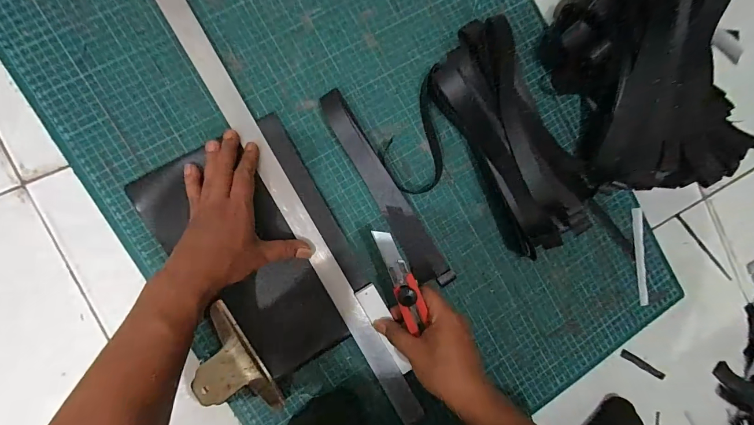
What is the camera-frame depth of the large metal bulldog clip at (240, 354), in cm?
36.9
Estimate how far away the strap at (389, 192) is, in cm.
41.4
